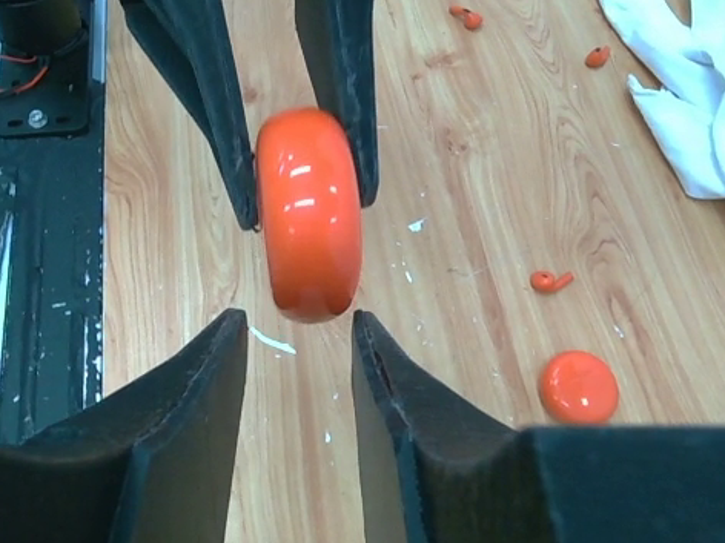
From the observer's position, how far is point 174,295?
1.315ft

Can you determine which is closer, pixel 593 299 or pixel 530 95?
pixel 593 299

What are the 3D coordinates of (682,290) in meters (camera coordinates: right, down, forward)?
(0.234, 0.014, 0.452)

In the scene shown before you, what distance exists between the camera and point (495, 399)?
0.401 meters

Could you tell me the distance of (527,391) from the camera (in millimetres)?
406

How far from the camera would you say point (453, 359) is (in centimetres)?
40.8

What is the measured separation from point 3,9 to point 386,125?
29.4 centimetres

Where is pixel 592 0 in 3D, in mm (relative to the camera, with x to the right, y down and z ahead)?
(219, -259, 572)

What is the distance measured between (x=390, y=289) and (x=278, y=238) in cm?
30.9

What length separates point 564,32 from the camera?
54.9 cm

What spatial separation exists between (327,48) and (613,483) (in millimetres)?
116

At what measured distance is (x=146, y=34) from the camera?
15.7cm

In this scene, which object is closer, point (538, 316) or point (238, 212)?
point (238, 212)

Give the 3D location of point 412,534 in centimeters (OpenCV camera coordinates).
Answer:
(0.5, 2.7, 6.3)

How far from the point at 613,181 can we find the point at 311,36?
39.9 centimetres

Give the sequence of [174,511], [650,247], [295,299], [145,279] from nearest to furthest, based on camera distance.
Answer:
[174,511]
[295,299]
[145,279]
[650,247]

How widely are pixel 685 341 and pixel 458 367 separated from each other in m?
0.167

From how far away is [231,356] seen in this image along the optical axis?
0.404ft

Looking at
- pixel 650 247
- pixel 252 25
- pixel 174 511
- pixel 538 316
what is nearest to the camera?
pixel 174 511

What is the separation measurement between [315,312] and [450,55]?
17.72 inches

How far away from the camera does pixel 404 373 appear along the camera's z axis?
10.5 cm

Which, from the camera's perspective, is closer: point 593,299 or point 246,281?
point 246,281

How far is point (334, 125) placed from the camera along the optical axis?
12.5 cm
